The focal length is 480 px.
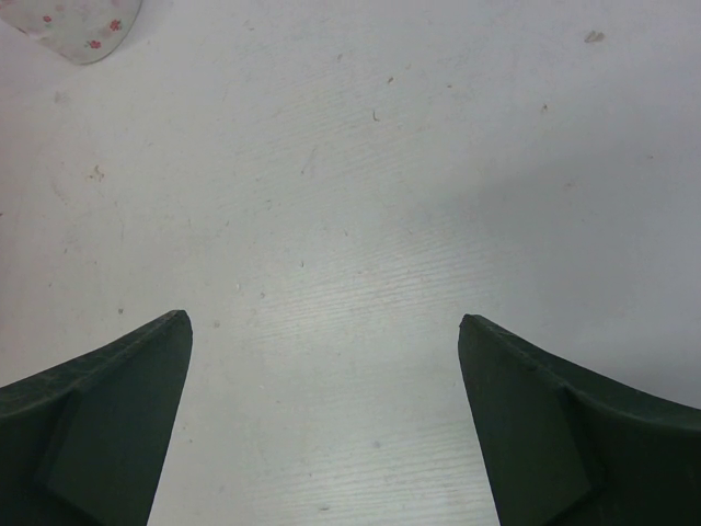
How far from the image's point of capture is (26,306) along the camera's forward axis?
0.417m

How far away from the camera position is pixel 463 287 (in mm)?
306

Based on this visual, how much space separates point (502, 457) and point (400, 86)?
281 millimetres

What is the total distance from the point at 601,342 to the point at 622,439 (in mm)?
237

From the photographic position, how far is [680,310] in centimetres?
26.9

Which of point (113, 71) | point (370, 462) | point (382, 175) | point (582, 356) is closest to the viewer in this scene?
point (582, 356)

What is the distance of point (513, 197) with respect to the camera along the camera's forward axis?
0.998 ft

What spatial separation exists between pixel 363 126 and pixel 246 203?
10.5cm

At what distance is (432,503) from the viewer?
0.965 feet

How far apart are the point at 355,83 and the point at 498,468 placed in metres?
0.296

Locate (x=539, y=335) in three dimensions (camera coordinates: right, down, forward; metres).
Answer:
(0.113, 0.044, 0.289)

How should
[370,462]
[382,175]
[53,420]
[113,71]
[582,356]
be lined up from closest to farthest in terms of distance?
[53,420] < [582,356] < [370,462] < [382,175] < [113,71]

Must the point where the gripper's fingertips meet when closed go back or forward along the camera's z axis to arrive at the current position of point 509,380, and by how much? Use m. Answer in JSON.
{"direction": "back", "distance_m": 0.041}

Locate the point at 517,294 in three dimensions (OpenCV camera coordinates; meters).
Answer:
(0.102, 0.019, 0.296)

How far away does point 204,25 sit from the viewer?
1.307ft

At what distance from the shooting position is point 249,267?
0.354m

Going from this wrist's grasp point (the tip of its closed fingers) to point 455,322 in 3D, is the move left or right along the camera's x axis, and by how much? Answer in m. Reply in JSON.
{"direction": "right", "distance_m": 0.075}

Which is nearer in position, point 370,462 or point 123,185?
point 370,462

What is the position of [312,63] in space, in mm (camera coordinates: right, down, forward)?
(-29, -153, 362)

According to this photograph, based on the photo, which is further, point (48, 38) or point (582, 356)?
point (48, 38)

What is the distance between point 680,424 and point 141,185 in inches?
16.07

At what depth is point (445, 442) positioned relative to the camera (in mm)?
297

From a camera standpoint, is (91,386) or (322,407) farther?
(322,407)

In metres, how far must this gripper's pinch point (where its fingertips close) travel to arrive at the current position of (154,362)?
0.052

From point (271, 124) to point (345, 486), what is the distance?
0.266m

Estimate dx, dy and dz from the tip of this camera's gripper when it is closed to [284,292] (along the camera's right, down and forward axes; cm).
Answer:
(-3.9, 0.3, 19.4)

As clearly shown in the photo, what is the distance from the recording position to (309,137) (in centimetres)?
35.4
